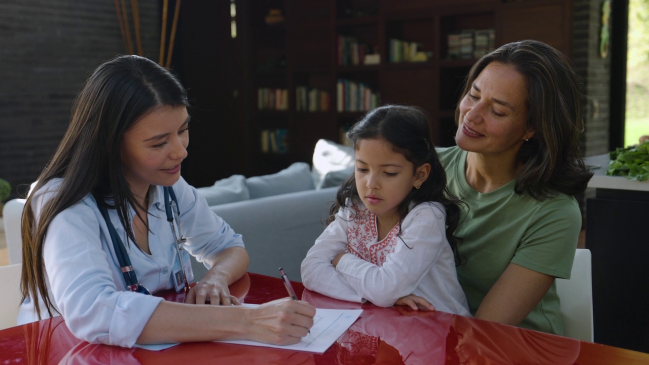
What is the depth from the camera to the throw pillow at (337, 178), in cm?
352.7
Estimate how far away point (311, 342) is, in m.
1.19
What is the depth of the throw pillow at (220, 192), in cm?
305.1
